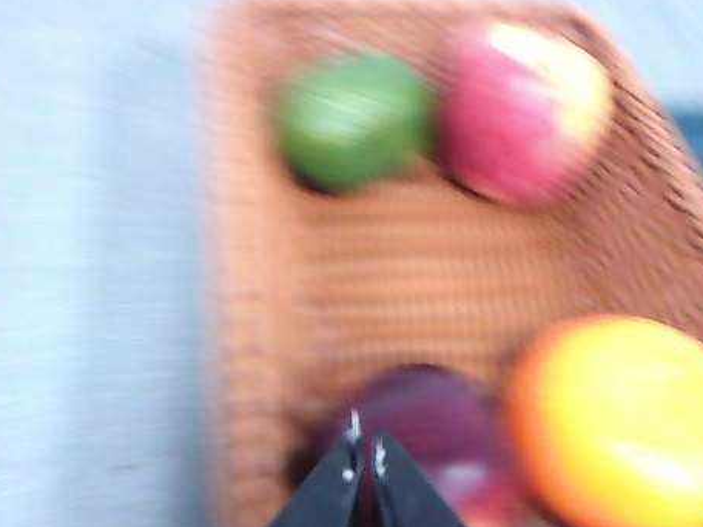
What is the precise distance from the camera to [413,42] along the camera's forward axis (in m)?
0.359

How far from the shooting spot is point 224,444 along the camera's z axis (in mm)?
198

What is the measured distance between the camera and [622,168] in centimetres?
31.6

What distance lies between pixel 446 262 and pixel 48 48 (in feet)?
0.858

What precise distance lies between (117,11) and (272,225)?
0.232 m

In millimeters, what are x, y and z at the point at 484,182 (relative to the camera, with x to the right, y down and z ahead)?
(61, -37, 318)

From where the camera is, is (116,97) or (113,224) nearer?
(113,224)

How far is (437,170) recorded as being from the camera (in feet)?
1.151

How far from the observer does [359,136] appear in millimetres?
302

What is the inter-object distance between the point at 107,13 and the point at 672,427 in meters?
0.388

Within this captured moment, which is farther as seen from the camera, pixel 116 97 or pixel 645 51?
pixel 645 51

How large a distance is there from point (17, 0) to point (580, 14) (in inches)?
12.82

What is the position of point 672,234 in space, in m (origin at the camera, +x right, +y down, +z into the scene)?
(0.131, -0.012, 0.283)

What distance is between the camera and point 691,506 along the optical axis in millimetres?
198

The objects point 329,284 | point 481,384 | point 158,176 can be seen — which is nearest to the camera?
point 481,384

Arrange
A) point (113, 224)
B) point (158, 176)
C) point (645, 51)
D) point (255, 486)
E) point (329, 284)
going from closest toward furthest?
1. point (255, 486)
2. point (329, 284)
3. point (113, 224)
4. point (158, 176)
5. point (645, 51)

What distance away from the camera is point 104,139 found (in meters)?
0.364

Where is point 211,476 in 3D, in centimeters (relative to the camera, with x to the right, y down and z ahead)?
(-5.1, 7.8, 25.6)

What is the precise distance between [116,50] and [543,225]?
26.1 cm

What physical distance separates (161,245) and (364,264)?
0.094 meters

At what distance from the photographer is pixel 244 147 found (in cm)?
27.8

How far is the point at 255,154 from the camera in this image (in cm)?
29.3

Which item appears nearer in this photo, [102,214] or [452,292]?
[452,292]
